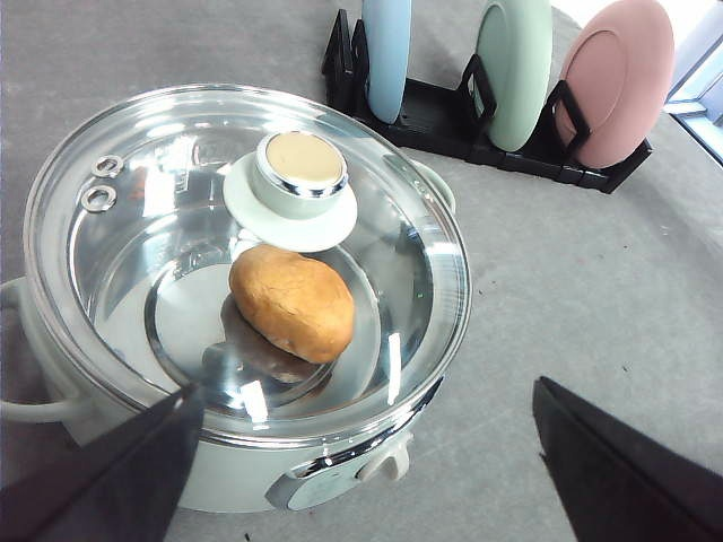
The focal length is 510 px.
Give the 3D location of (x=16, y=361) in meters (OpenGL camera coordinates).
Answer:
(-0.237, -0.061, -0.340)

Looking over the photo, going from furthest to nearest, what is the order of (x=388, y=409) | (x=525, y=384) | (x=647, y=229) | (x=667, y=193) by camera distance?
(x=667, y=193) > (x=647, y=229) > (x=525, y=384) > (x=388, y=409)

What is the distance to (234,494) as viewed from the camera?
0.27m

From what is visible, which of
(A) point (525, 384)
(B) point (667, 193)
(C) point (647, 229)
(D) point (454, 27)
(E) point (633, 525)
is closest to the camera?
(E) point (633, 525)

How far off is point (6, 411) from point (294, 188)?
0.505 feet

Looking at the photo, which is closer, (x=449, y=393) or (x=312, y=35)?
(x=449, y=393)

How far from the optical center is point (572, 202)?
0.67 m

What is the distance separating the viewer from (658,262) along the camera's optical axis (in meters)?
0.65

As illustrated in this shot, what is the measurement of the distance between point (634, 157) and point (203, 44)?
0.55m

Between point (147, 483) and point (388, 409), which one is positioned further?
point (388, 409)

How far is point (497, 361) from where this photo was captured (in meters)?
0.47

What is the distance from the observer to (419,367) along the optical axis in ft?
0.94

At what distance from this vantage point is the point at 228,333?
360 mm

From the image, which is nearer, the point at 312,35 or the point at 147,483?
the point at 147,483

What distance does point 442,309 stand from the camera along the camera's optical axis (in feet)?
1.05

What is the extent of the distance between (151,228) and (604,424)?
0.31 metres

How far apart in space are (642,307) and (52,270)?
576 mm

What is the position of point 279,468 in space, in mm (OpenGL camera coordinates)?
(-46, -94, -245)

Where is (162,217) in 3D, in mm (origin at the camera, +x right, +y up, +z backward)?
(-143, 35, -344)

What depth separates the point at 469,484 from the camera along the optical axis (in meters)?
0.40

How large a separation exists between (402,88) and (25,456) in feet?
1.41

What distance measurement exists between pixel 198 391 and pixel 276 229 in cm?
13.6

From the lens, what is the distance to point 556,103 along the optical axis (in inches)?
27.39
